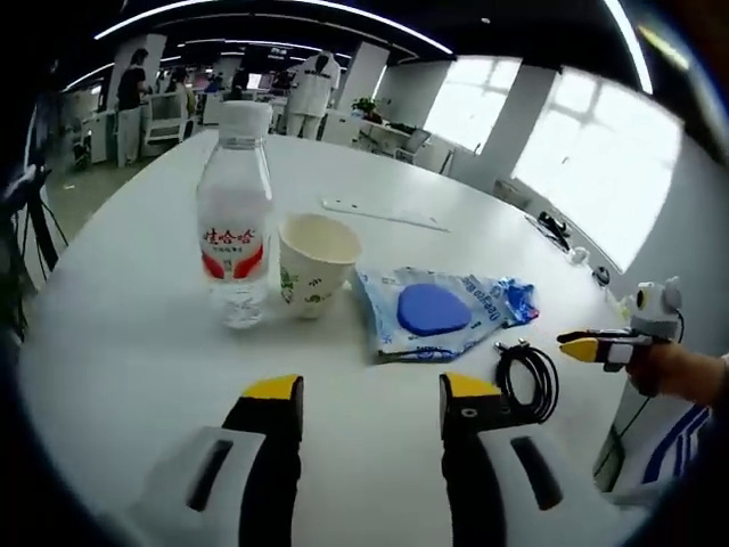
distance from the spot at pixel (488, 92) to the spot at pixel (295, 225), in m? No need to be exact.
4.03m
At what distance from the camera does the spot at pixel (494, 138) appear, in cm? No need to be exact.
259cm
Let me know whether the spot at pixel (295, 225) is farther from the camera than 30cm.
No
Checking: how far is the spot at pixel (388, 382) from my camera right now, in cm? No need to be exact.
20cm
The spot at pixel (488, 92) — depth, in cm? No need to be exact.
259cm
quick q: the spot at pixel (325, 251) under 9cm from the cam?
No
